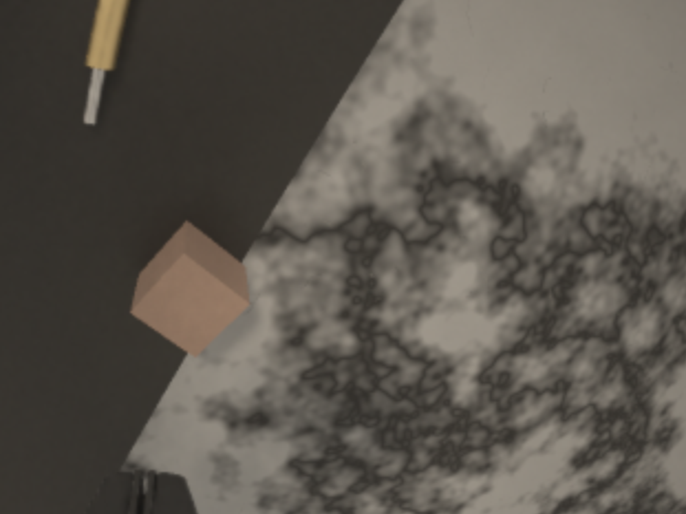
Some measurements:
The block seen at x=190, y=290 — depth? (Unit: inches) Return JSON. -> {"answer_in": 6.3}
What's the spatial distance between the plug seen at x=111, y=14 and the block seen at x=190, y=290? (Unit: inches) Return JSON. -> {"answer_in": 3.3}
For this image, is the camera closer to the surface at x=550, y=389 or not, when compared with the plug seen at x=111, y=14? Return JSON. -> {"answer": false}
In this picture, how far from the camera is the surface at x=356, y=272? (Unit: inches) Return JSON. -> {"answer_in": 7.9}
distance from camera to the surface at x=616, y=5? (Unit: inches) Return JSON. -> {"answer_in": 6.9}
